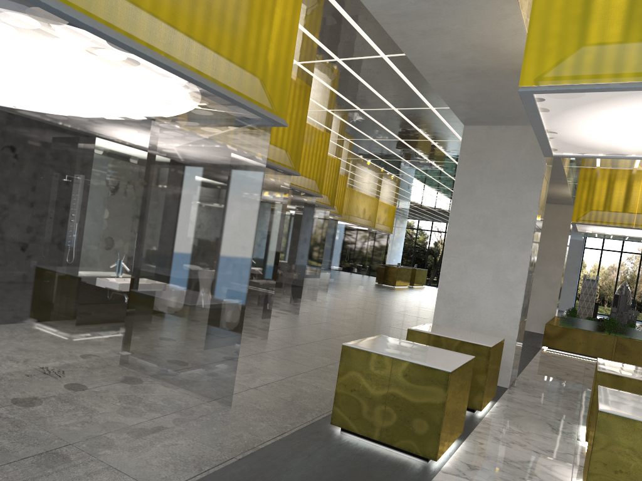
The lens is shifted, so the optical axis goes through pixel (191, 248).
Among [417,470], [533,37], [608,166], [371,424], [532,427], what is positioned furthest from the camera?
[608,166]

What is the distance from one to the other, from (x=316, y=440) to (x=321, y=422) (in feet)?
2.38

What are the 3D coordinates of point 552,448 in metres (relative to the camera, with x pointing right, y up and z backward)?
(5.04, -2.79, -7.47)

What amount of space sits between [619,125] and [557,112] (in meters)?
0.82

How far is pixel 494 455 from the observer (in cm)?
684

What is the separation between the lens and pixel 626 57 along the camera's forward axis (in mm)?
4770

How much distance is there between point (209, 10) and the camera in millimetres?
5586

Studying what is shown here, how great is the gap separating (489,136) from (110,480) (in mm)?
10596

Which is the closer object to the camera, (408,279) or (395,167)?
(395,167)

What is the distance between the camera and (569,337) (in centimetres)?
1700

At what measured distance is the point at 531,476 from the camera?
6.30 meters

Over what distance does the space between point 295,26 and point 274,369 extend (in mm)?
5757

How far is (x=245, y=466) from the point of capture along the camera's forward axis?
216 inches

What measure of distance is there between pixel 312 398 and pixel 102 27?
619cm

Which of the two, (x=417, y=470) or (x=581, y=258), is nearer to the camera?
(x=417, y=470)

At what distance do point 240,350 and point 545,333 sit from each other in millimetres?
12390

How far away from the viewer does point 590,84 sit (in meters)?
4.93

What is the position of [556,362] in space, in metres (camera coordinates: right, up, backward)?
(10.24, -3.21, -15.01)

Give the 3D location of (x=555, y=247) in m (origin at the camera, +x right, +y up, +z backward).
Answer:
(14.96, 0.06, -21.95)

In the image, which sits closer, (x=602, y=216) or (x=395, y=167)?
(x=602, y=216)

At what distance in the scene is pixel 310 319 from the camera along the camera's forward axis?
1661 centimetres

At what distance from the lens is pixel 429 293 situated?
38.0 m

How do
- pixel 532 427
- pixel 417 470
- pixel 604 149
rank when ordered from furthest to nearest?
pixel 532 427 → pixel 604 149 → pixel 417 470
